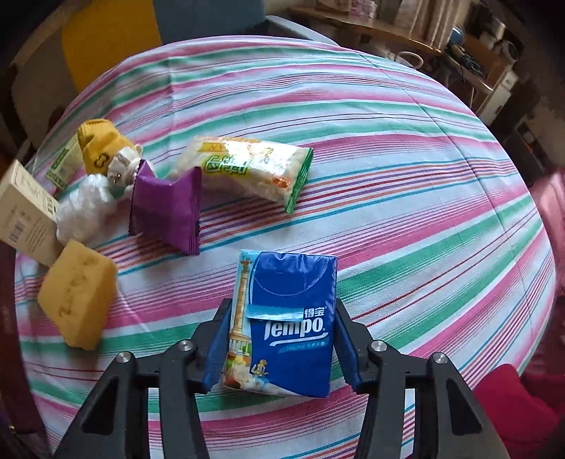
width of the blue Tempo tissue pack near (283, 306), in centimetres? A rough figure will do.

5 centimetres

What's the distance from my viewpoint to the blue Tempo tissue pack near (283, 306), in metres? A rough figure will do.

0.10 metres

